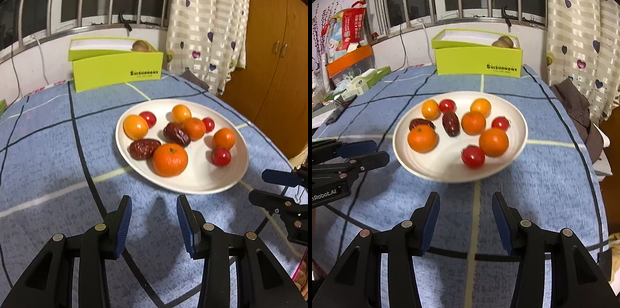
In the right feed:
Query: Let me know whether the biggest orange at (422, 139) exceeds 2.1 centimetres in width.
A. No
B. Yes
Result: B
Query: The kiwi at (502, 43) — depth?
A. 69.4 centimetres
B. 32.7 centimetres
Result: B
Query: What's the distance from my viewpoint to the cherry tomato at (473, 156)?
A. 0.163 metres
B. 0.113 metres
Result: A
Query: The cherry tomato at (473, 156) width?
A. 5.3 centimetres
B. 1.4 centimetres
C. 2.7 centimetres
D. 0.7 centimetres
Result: C
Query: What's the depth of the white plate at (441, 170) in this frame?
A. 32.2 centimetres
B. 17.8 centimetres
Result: B
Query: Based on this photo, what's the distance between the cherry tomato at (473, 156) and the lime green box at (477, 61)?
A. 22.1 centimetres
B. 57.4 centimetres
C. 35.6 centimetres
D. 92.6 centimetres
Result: C
